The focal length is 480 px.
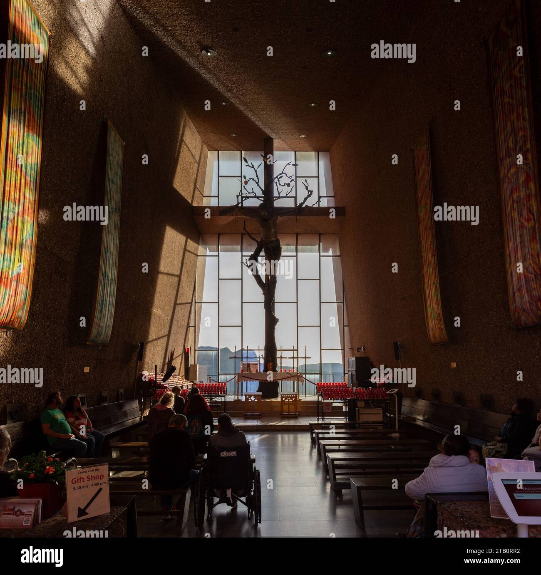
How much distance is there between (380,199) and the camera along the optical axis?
1147cm

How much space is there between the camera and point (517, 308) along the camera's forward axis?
5.40 metres

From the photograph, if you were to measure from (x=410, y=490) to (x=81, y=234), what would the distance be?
5820mm

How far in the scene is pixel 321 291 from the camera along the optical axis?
56.9ft

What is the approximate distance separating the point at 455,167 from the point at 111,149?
549 centimetres

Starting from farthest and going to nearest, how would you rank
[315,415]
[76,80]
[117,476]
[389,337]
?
1. [315,415]
2. [389,337]
3. [76,80]
4. [117,476]

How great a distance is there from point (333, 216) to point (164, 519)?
12.7m

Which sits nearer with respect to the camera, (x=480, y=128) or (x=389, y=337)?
(x=480, y=128)

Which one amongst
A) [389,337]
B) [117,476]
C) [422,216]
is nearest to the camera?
[117,476]

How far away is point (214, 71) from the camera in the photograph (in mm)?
11711

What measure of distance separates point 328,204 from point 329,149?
200 cm

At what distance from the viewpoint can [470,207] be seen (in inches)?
265

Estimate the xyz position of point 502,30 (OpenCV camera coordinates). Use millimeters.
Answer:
(2653, -2944, 5496)

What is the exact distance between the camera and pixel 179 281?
1455 centimetres

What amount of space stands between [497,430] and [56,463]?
515 cm

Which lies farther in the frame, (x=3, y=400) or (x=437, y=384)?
(x=437, y=384)

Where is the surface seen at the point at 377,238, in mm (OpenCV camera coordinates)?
(2652, -1225, 11922)

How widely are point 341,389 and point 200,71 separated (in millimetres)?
8427

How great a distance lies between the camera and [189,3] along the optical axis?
9094mm

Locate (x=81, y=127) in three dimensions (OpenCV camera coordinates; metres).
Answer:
(-2.77, -2.34, 7.04)

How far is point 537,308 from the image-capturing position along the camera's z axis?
197 inches

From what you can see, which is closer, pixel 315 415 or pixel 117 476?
pixel 117 476

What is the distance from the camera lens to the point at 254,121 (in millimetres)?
14867
